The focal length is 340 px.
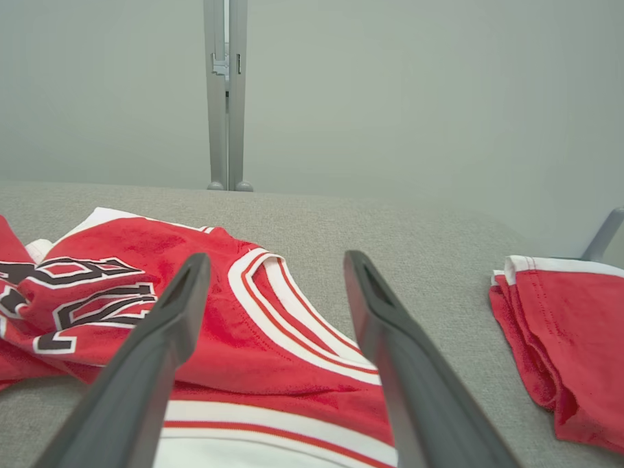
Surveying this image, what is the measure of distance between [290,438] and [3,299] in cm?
16.7

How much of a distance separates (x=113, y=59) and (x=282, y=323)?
2.135 feet

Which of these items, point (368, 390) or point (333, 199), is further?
point (333, 199)

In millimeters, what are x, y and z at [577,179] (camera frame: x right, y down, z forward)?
(606, -125, 853)

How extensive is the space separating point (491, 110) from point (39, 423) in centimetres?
85.8

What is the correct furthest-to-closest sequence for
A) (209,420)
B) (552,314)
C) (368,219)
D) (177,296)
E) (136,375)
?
1. (368,219)
2. (552,314)
3. (209,420)
4. (177,296)
5. (136,375)

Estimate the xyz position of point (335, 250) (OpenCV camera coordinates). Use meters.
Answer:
(0.022, 0.016, 0.341)

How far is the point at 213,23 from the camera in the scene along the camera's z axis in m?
0.595

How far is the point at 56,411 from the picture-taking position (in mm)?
170

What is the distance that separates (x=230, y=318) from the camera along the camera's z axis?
0.204 m

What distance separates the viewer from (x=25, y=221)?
0.317m

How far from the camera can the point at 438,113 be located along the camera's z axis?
739 mm

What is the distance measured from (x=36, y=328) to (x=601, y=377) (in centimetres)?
33.8

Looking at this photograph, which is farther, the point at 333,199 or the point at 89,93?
the point at 89,93

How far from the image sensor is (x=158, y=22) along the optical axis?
576 millimetres

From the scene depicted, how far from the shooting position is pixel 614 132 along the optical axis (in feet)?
2.626

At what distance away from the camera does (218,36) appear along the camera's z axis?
0.607 m

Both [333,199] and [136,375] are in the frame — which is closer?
[136,375]

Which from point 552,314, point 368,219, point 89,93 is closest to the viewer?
point 552,314

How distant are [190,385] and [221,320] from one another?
0.040m

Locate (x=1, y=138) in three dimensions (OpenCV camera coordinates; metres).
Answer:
(-0.666, -0.208, 0.627)

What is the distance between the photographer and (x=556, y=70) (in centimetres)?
71.9

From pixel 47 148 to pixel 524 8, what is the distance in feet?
3.220
